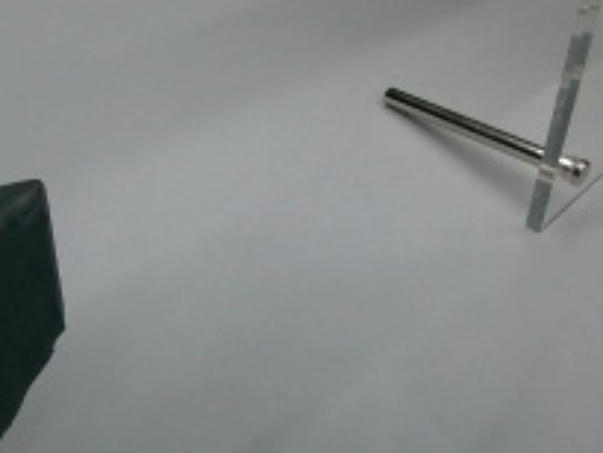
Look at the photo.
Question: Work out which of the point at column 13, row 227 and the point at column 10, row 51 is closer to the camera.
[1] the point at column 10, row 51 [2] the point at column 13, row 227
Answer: [2] the point at column 13, row 227

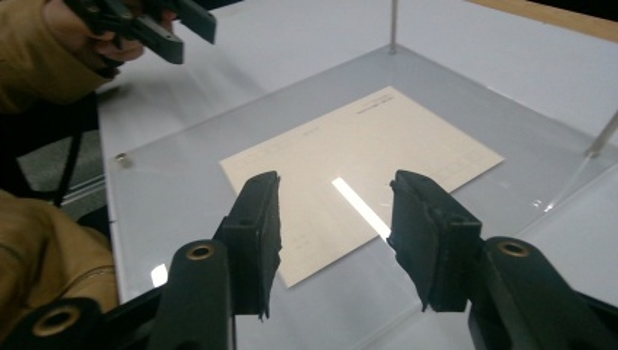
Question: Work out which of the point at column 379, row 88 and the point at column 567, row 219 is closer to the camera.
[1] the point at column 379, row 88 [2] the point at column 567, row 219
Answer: [2] the point at column 567, row 219

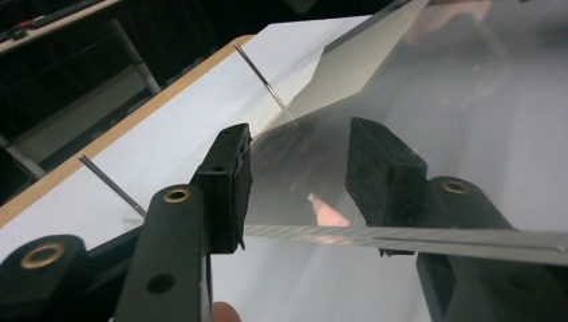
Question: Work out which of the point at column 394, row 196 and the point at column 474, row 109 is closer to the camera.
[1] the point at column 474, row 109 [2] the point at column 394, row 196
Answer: [2] the point at column 394, row 196

